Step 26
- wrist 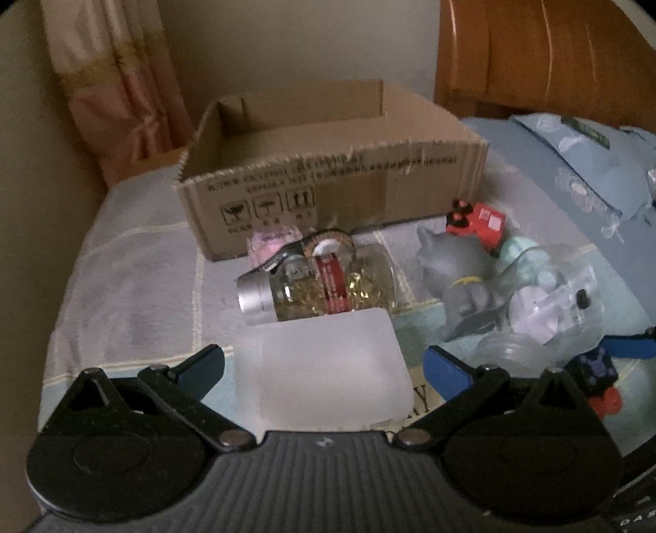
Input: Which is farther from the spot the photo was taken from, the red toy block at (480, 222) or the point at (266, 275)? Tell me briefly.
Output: Probably the red toy block at (480, 222).
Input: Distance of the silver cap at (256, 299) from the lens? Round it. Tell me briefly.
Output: About 0.17 meters from the camera.
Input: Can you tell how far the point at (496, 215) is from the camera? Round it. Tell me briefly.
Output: Approximately 0.23 meters.
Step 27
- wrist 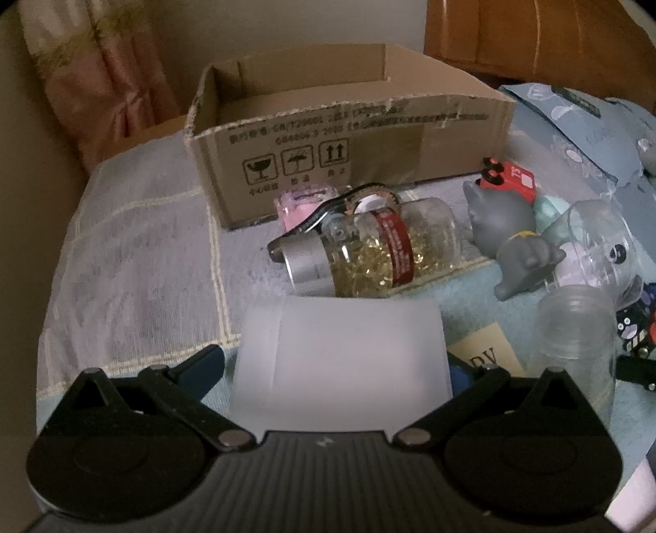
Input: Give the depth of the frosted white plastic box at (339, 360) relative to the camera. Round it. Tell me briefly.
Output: The frosted white plastic box at (339, 360) sits about 0.11 meters away.
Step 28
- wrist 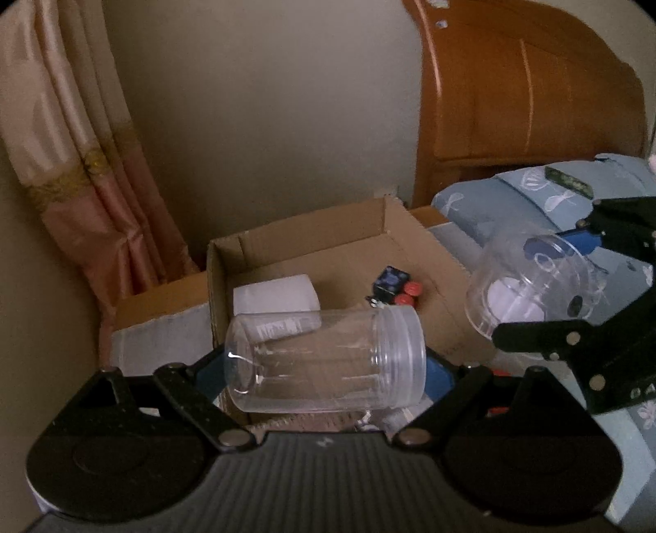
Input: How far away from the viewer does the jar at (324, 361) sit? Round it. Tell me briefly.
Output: It's roughly 0.12 meters from the lens.
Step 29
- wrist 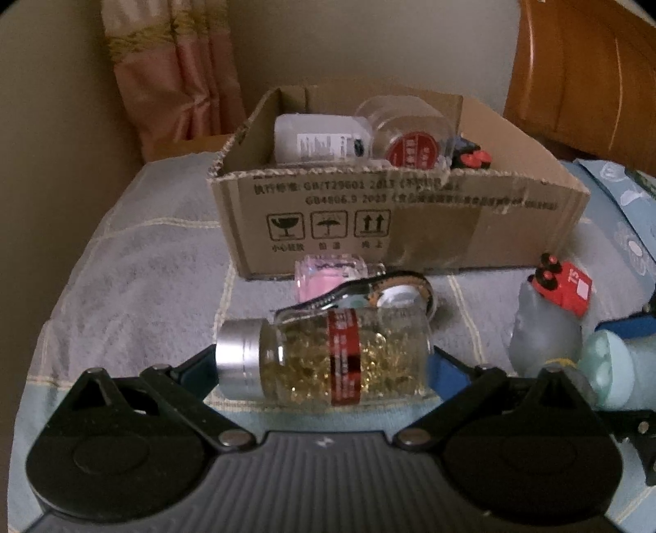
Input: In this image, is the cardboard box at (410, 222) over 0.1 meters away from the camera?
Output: Yes
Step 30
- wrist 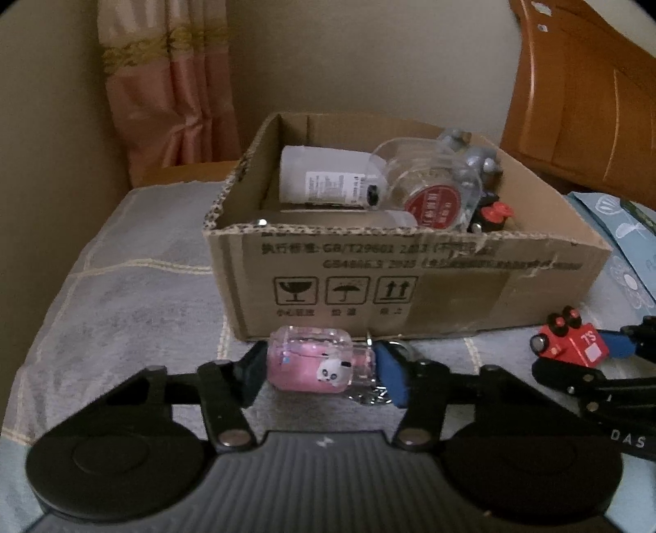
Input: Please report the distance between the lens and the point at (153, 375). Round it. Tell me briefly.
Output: Roughly 0.08 meters.
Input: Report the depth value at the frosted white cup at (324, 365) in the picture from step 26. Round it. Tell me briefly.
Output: Depth: 0.14 meters.
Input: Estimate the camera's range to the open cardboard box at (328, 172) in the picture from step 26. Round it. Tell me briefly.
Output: I'd estimate 0.21 meters.
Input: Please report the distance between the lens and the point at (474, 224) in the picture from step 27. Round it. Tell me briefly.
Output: It's roughly 0.17 meters from the lens.
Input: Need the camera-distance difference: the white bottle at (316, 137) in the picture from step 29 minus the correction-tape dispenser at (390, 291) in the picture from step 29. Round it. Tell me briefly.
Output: by 0.08 meters
